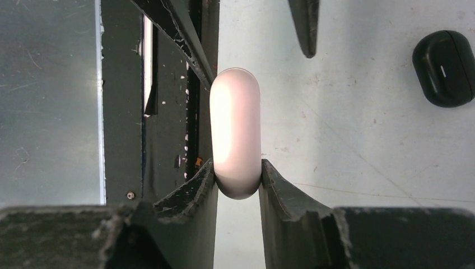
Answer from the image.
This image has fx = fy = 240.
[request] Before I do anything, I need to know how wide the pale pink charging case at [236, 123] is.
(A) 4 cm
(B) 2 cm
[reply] B
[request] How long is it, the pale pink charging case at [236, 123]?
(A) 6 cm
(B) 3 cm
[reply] A
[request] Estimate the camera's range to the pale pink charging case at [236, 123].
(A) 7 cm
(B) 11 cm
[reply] B
